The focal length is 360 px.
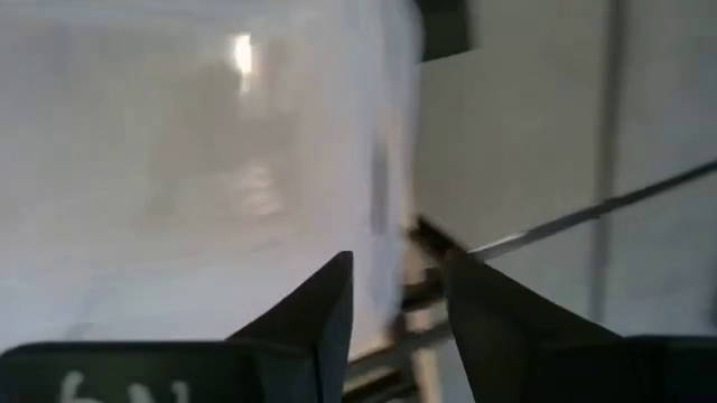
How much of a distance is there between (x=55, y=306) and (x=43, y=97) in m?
0.15

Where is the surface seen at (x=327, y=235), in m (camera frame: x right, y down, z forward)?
(-0.031, 0.028, 0.314)

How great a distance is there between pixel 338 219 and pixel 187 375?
0.28 m

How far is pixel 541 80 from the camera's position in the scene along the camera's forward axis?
4.463 ft

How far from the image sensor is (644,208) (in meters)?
1.81

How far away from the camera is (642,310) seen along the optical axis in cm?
211.7

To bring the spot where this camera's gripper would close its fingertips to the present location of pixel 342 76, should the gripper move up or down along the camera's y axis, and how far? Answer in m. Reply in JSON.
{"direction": "up", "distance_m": 0.113}

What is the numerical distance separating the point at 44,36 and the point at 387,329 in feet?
1.16

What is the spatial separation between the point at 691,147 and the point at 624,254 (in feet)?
2.03

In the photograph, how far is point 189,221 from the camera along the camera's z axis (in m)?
0.27

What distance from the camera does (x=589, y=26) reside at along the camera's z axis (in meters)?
1.36

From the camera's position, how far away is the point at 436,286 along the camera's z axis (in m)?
0.35

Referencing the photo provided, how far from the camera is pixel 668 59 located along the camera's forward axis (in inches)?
60.91

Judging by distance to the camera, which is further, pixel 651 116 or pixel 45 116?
pixel 651 116

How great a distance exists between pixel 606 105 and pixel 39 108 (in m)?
1.81

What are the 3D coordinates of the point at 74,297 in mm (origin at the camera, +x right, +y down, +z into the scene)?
(-218, 71, 270)

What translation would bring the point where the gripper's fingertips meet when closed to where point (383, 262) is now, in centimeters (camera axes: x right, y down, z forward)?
(0.9, 3.8, 23.2)

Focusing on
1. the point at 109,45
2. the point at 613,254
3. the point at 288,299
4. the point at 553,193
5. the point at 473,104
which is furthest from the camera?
the point at 613,254

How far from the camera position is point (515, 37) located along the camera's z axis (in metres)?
1.27

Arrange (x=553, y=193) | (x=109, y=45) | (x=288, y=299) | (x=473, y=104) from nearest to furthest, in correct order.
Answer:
1. (x=288, y=299)
2. (x=109, y=45)
3. (x=473, y=104)
4. (x=553, y=193)

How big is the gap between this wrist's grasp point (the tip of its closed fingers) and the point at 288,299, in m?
0.04

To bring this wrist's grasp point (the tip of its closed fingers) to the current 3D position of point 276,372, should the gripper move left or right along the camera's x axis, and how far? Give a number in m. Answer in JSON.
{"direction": "left", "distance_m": 0.021}

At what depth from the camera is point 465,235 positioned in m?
1.48

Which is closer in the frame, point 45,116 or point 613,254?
point 45,116

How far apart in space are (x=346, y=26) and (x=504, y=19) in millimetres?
1203

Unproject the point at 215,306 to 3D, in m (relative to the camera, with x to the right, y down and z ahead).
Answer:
(-0.123, 0.086, 0.300)

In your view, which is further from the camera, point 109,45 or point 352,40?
point 352,40
